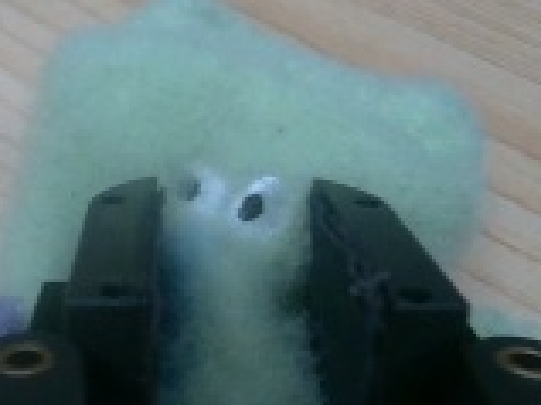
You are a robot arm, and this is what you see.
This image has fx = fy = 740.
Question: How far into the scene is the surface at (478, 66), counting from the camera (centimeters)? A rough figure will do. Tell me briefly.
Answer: From where the picture was taken, the surface at (478, 66) is about 16 centimeters away.

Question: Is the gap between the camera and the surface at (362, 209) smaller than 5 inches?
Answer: Yes.

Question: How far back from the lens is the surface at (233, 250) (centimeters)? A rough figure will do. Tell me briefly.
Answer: The z-distance from the camera to the surface at (233, 250) is 10 centimeters.

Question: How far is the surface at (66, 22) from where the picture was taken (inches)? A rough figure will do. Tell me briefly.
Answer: Along the camera's viewing axis, the surface at (66, 22) is 6 inches out.

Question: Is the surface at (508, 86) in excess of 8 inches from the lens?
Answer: No.

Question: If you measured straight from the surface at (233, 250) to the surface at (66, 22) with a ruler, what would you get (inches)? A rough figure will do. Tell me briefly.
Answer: As the crow flies, the surface at (233, 250) to the surface at (66, 22) is 3 inches.

